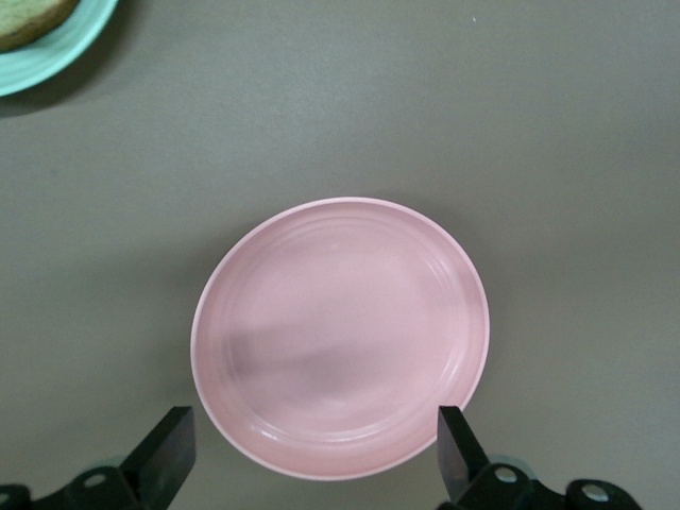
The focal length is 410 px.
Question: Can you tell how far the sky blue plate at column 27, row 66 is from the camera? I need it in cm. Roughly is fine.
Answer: 22 cm.

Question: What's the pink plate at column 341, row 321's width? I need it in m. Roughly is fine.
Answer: 0.20 m.

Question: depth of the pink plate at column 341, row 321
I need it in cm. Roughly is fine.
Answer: 29 cm.

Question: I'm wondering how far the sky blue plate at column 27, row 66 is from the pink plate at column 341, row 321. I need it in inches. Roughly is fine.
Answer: 9 in.

